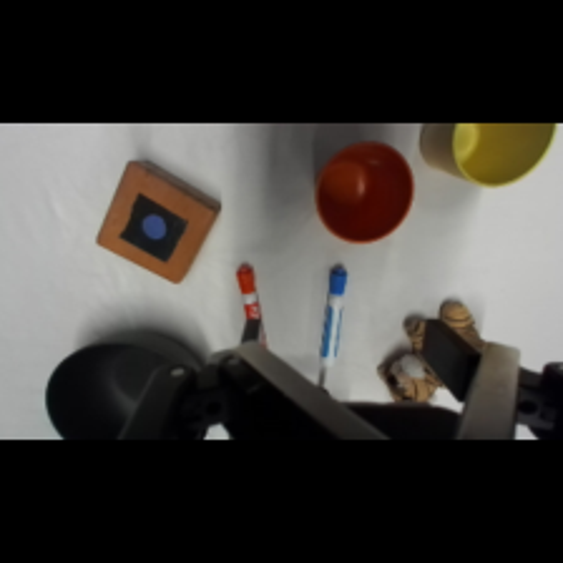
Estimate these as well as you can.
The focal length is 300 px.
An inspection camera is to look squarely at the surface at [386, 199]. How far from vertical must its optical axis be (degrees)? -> 76
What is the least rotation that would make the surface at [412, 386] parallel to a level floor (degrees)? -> 14
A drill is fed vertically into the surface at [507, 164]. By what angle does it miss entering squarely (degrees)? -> 77
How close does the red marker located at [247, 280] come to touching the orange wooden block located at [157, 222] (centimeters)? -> 4.7
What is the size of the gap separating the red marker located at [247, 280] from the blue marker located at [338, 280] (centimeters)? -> 7.0
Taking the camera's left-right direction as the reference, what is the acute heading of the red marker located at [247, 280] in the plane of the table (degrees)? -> 80
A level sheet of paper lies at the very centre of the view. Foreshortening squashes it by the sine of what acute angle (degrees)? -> 71
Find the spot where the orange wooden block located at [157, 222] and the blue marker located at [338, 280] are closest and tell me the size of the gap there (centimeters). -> 13.7
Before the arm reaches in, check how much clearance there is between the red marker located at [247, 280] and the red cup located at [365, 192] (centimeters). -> 9.7
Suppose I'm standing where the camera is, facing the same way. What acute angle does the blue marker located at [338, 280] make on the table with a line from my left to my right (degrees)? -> 88
